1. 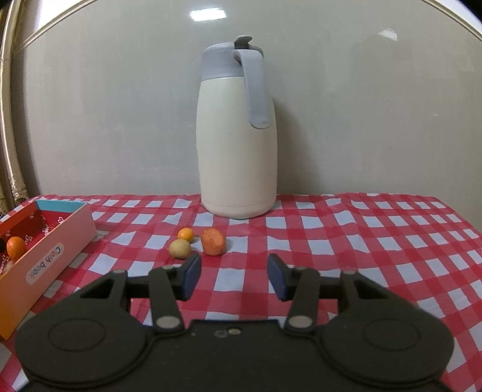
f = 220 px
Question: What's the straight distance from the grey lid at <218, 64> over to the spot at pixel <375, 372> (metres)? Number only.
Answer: 0.33

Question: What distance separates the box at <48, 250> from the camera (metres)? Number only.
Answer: 0.20

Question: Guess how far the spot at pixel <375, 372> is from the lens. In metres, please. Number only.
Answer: 0.03

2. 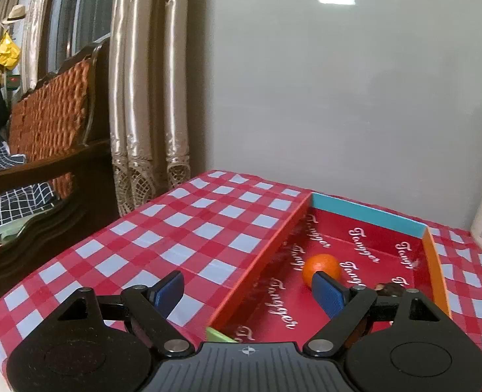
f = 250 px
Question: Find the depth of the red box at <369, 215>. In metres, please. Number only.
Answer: 0.29

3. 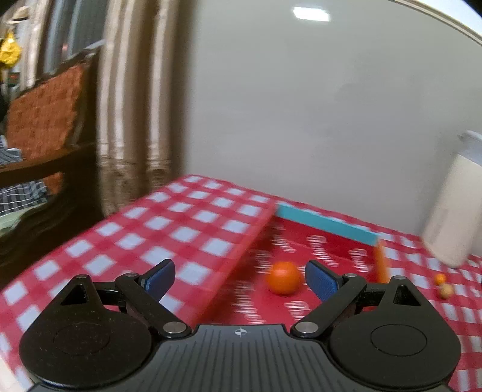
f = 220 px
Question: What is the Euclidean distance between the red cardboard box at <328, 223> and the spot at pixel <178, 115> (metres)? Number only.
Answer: 0.49

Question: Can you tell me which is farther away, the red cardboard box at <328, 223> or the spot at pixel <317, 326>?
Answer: red cardboard box at <328, 223>

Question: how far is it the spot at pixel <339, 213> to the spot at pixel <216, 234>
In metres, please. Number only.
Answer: 0.27

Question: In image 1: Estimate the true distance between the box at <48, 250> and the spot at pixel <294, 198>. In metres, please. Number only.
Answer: 0.40

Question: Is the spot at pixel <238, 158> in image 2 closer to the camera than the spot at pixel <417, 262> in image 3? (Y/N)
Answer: N

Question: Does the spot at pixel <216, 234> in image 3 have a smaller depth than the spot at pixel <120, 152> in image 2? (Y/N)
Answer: Y

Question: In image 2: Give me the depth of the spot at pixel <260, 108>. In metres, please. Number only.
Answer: 0.53

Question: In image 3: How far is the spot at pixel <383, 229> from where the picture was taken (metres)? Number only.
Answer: 0.41

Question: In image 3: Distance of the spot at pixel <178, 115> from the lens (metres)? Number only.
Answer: 0.58

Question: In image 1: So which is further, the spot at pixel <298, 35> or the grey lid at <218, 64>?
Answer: spot at pixel <298, 35>

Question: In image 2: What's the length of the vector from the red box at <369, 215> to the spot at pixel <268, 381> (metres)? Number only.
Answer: 0.29

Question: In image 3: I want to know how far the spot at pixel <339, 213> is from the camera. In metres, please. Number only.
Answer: 0.46

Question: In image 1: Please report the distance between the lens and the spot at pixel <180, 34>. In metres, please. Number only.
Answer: 0.36

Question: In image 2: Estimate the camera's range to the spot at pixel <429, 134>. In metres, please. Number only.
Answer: 0.37

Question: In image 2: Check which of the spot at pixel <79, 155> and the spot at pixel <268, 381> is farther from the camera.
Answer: spot at pixel <79, 155>

